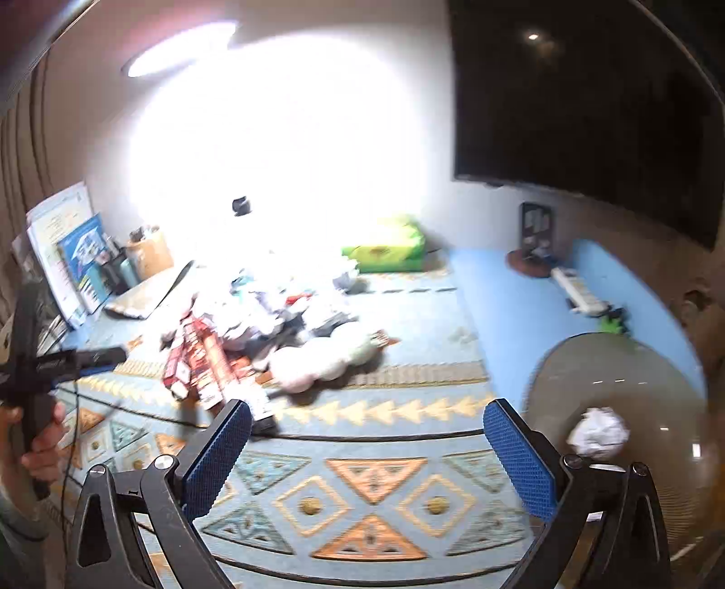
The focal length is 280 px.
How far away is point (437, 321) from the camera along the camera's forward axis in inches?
13.87

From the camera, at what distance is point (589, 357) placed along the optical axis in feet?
0.670

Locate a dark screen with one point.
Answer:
[589, 90]

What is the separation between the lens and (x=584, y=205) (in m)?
0.403

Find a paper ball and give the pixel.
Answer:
(598, 434)

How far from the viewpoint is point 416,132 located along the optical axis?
1.228ft

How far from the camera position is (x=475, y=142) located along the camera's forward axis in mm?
294

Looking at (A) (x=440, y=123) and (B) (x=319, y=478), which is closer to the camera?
(B) (x=319, y=478)

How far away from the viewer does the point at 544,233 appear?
39.4cm

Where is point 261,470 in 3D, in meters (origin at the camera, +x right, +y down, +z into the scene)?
(-0.094, 0.135, 0.213)

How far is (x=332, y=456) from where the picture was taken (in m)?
0.225

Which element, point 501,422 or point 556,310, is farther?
point 556,310

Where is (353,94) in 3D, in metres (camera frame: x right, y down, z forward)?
(-0.020, -0.355, 0.334)

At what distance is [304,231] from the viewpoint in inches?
19.57

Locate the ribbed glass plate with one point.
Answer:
(635, 384)

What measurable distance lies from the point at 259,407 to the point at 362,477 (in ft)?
0.373

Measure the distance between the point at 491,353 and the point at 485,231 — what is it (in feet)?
0.933

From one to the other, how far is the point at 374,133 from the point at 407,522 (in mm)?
502

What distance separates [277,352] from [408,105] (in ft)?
1.353
